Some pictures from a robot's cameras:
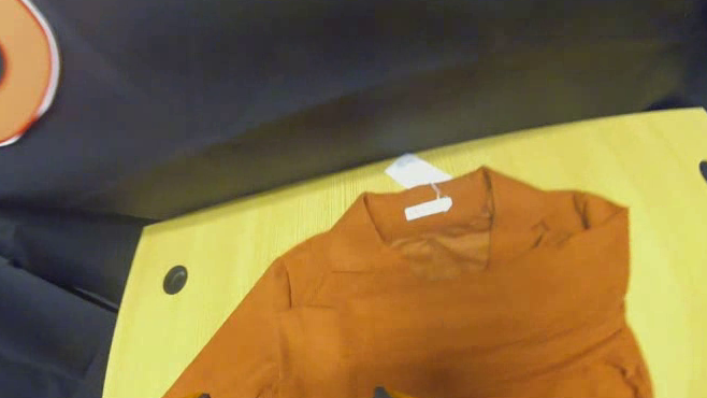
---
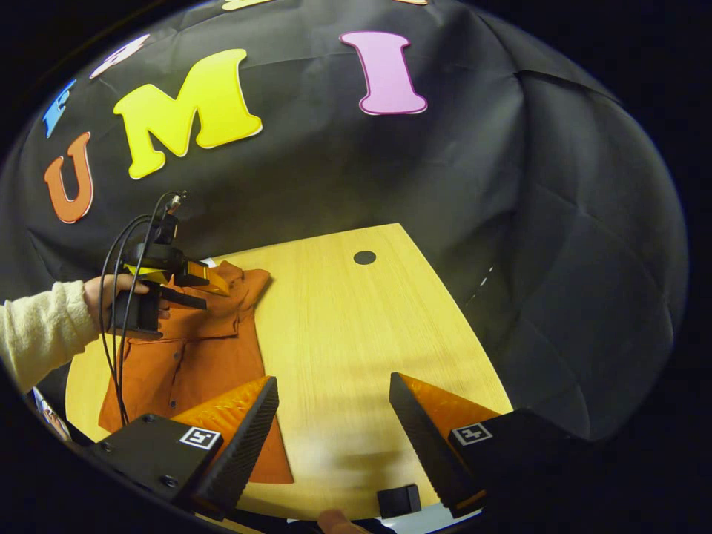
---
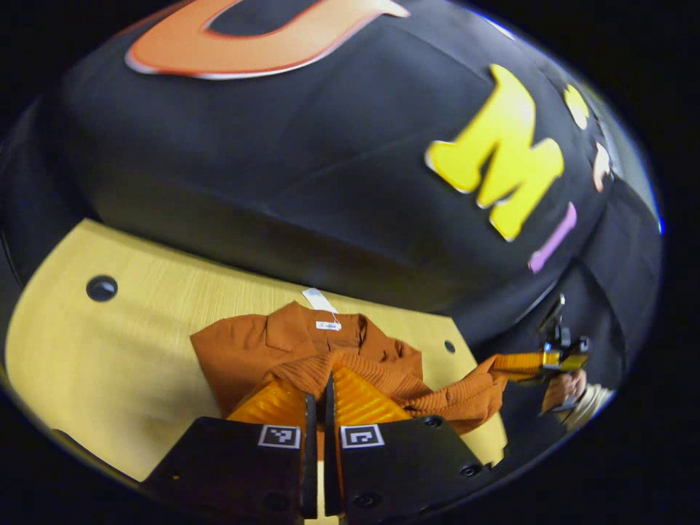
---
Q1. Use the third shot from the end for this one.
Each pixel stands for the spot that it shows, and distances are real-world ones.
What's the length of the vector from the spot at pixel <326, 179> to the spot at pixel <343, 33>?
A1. 28.3cm

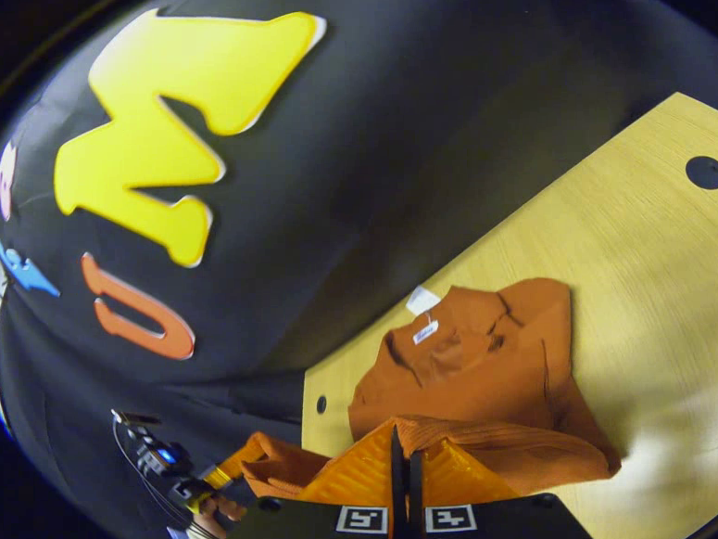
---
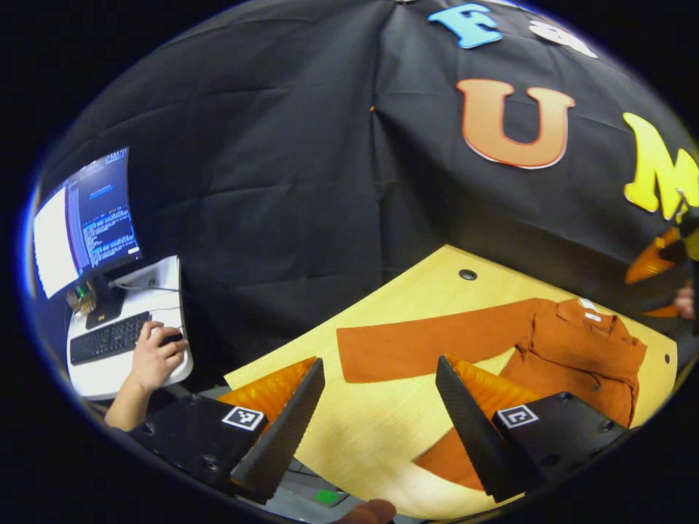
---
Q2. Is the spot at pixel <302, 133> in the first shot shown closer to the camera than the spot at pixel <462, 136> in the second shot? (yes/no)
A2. yes

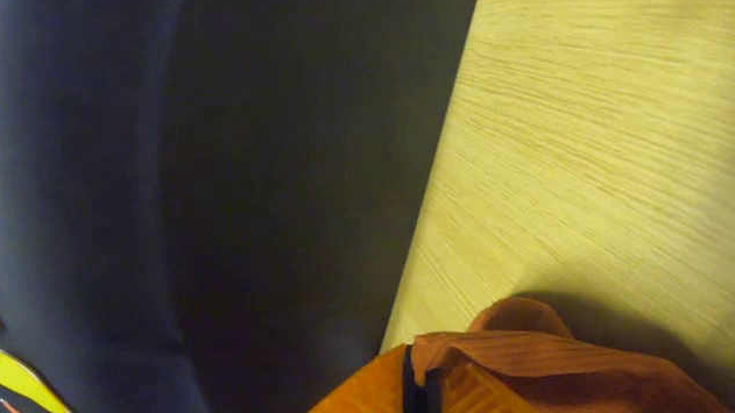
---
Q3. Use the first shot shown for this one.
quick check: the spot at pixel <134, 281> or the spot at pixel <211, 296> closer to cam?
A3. the spot at pixel <211, 296>

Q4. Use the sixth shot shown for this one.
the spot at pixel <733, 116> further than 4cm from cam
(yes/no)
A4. yes

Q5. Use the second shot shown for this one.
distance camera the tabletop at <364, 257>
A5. 59.8cm

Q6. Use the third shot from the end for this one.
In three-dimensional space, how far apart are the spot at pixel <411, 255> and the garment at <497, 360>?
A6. 20.9cm

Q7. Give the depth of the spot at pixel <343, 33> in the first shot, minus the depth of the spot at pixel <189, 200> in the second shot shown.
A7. -19.2cm

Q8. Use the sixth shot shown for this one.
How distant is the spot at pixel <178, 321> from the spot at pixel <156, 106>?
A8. 16.8cm

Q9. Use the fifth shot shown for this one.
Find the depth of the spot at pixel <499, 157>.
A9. 44.6cm

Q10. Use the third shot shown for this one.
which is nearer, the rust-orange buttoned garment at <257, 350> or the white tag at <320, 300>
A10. the rust-orange buttoned garment

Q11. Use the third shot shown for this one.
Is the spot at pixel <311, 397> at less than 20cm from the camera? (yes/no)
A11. yes

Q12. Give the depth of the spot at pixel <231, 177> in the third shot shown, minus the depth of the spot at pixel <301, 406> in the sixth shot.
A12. -12.9cm

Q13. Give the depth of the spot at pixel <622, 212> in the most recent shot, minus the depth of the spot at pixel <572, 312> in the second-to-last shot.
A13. -24.1cm

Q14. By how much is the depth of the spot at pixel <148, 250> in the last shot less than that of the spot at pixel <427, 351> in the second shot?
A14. 16.3cm

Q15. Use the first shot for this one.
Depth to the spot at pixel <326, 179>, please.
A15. 52.4cm

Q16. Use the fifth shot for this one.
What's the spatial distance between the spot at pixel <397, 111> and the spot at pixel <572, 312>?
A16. 81.6cm

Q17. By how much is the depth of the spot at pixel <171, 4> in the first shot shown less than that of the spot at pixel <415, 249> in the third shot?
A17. 17.2cm

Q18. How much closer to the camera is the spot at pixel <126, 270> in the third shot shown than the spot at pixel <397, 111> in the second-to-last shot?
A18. 31.0cm

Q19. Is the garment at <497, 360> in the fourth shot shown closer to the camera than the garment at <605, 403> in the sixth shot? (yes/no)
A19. no

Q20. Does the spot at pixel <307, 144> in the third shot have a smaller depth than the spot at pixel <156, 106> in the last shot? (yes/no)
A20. no

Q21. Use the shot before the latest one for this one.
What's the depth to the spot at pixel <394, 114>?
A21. 56.8cm

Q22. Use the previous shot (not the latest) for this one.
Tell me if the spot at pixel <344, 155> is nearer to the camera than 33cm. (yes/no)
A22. no

